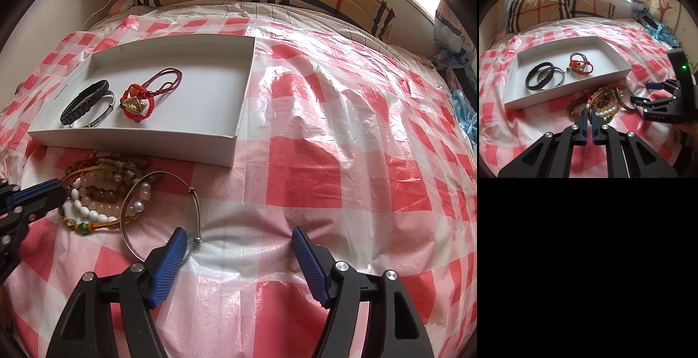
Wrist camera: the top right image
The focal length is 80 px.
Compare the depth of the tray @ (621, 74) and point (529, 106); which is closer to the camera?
point (529, 106)
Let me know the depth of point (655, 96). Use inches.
6.8 inches
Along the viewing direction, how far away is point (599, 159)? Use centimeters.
9.2 centimeters
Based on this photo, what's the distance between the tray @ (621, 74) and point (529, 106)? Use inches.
8.3 inches
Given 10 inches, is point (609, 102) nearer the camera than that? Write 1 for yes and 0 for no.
1
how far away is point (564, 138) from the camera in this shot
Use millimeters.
63 millimeters
